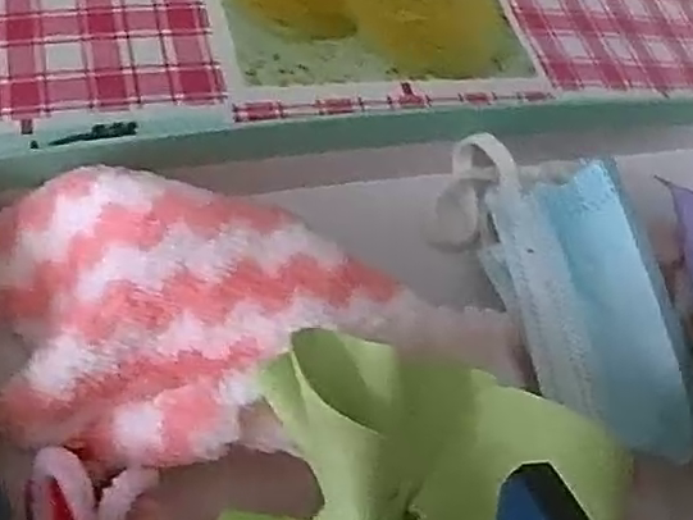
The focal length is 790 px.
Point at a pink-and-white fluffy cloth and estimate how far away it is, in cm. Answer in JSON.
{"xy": [145, 292], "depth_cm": 15.8}
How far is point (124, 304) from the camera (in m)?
0.158
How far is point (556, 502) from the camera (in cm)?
9.3
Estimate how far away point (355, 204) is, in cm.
22.0
